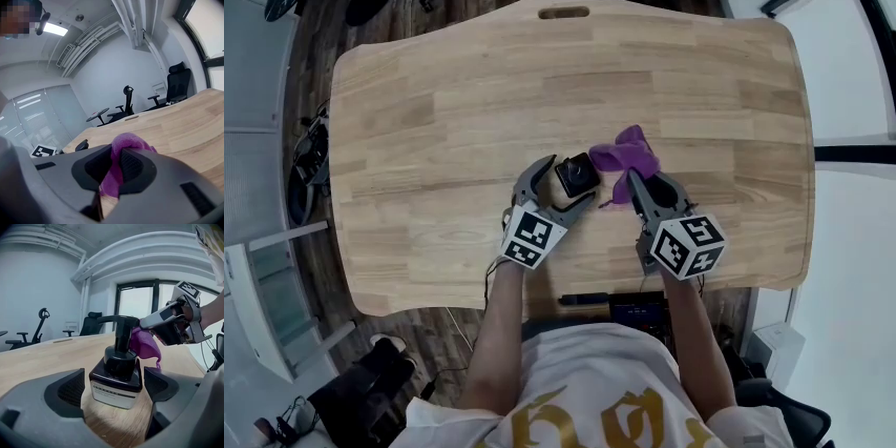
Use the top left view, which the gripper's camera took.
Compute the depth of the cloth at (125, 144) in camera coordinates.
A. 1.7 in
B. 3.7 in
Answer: B. 3.7 in
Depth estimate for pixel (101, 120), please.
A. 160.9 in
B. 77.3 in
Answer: B. 77.3 in
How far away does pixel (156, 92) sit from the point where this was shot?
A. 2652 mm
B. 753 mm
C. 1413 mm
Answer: C. 1413 mm
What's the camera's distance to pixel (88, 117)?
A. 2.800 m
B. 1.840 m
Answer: A. 2.800 m
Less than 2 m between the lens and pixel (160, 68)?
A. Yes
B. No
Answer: A. Yes
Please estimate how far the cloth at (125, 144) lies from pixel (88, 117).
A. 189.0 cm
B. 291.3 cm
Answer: B. 291.3 cm
